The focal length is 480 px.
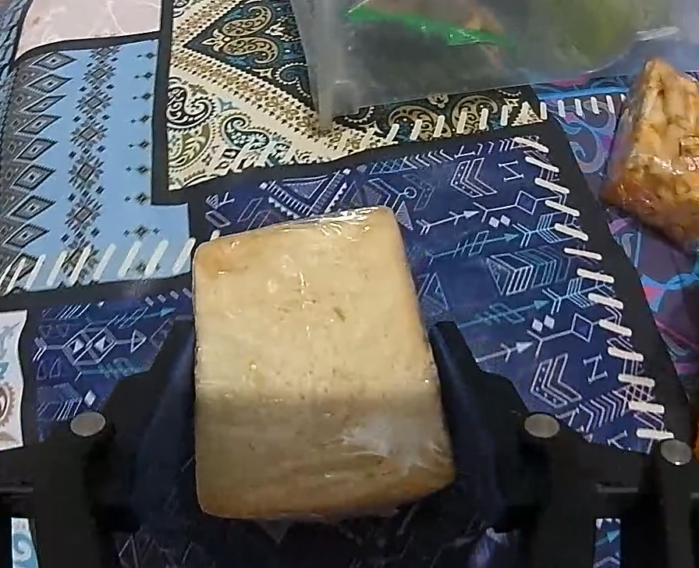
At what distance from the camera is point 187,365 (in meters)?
0.10

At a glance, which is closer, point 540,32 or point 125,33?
point 540,32

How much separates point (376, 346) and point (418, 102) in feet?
0.41

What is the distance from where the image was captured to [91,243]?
16.0cm

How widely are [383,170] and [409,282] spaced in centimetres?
7.1

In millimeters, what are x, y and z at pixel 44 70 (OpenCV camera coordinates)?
(-155, -103, 189)

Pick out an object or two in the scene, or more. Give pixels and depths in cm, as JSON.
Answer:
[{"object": "plastic-wrapped pale cake block", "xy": [314, 362], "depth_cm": 10.6}, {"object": "patchwork quilt", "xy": [21, 175], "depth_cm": 17.1}]

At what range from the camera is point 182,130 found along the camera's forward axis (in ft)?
0.60

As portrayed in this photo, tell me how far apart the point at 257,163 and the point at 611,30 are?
165mm

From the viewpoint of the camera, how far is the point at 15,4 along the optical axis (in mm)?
215

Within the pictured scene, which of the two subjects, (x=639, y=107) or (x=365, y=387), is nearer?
(x=365, y=387)

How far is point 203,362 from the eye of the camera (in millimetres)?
105

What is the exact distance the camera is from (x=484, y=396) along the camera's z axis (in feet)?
0.30

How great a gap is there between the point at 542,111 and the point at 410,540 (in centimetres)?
17.4

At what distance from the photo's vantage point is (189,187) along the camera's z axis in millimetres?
172

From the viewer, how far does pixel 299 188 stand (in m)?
0.17

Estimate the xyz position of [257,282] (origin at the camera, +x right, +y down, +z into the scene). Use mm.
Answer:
(-23, 0, 116)

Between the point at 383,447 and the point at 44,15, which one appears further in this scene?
the point at 44,15
